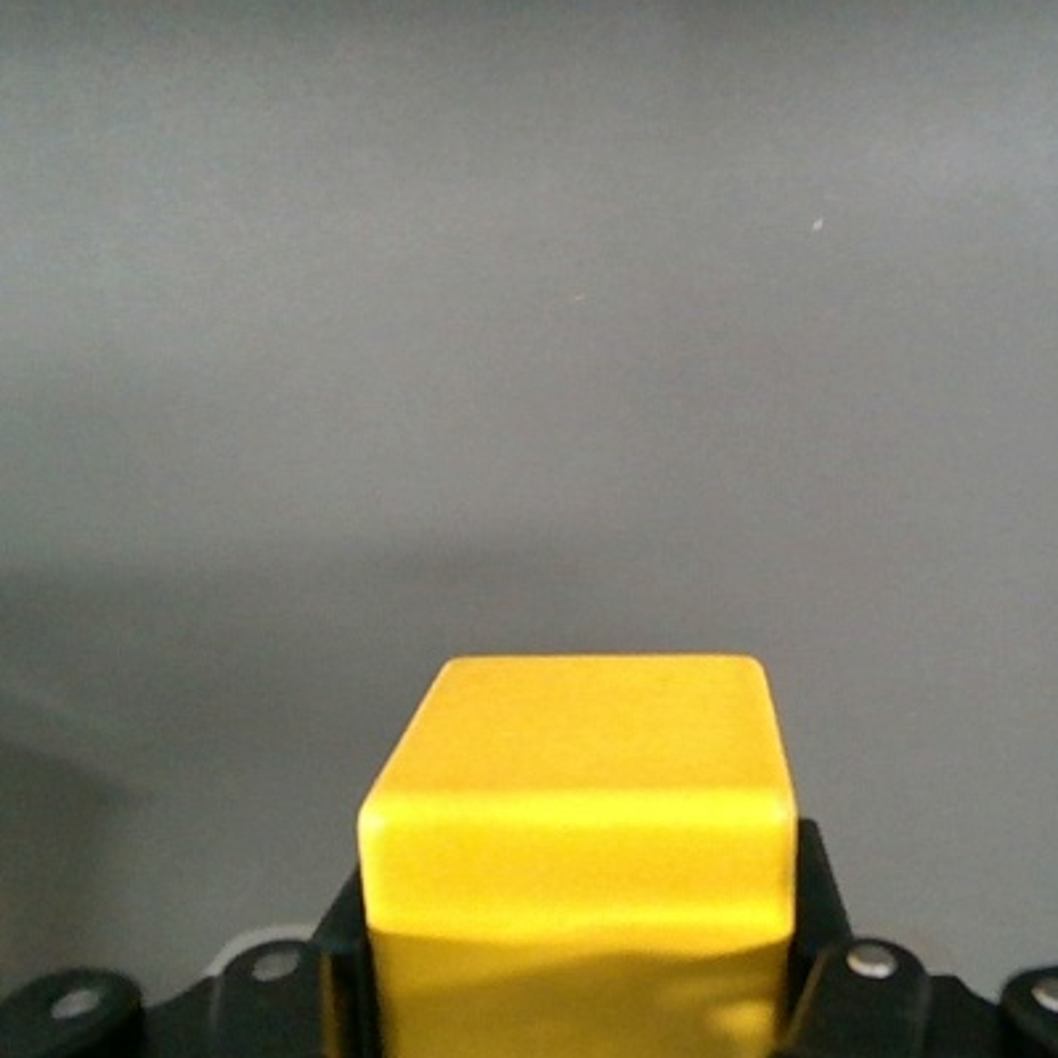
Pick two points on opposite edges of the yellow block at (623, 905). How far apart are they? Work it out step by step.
Real size ≈ 4.9 cm
Endpoints: (367, 905), (791, 905)
Size in pixels = 791 - 367 = 424 px
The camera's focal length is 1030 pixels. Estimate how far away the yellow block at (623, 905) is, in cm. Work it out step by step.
Distance from the camera = focal length * real size / size in pixels = 1030 * 4.9 / 424 = 11.9 cm
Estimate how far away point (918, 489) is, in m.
0.544
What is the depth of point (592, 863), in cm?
11.5
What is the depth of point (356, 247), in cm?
53.4
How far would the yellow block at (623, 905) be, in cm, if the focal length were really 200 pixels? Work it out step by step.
Distance from the camera = focal length * real size / size in pixels = 200 * 4.9 / 424 = 2.3 cm
